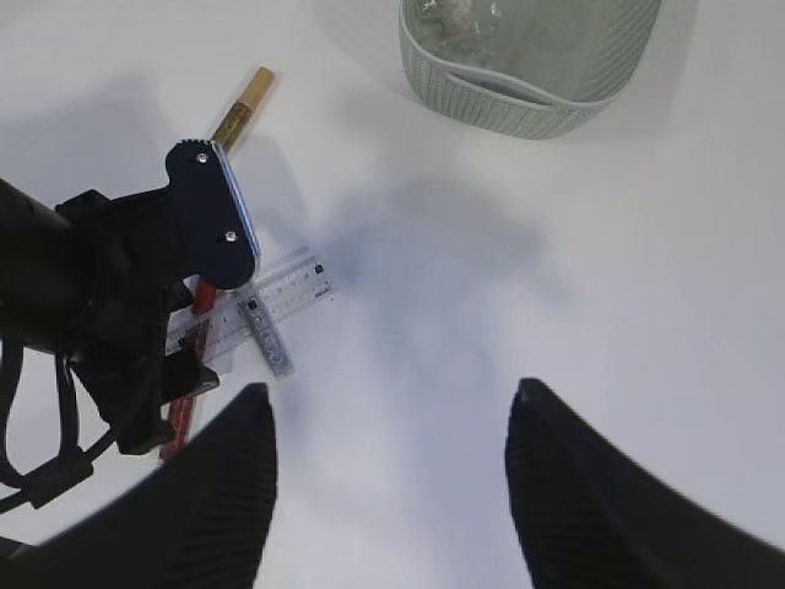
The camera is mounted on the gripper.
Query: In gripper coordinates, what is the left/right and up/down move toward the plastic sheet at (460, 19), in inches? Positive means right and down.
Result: 2.2, -2.3
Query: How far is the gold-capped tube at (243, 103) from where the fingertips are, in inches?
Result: 14.0
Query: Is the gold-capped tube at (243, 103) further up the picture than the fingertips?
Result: yes
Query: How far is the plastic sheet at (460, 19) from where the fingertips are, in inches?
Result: 14.5
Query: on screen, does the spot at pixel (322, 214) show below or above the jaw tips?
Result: above
